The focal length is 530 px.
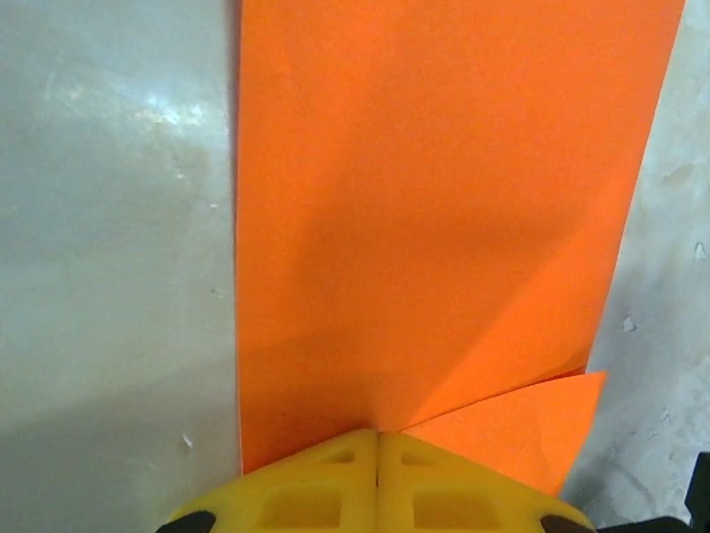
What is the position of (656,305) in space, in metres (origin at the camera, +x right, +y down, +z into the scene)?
(0.100, 0.013, 0.171)

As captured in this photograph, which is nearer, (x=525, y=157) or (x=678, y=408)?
(x=525, y=157)

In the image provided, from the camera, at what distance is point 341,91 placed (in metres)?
0.068

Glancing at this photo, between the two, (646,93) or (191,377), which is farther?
(646,93)

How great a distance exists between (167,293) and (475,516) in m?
0.050

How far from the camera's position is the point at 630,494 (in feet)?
0.698

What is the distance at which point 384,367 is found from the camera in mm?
90

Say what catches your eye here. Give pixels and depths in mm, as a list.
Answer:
- sheet [435, 181]: 85 mm

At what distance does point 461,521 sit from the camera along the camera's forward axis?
0.073 metres

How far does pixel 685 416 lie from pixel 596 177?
0.178 m

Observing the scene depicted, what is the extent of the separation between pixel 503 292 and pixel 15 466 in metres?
0.085

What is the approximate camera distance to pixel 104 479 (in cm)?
6.4

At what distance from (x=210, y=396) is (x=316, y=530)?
0.022 m

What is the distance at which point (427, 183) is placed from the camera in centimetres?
8.4

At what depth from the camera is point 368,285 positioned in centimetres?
8.2

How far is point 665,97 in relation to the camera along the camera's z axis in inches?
5.20

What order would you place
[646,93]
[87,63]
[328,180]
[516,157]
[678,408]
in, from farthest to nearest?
[678,408]
[646,93]
[516,157]
[328,180]
[87,63]

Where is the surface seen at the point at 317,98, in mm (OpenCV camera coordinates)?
(-5, -21, 67)
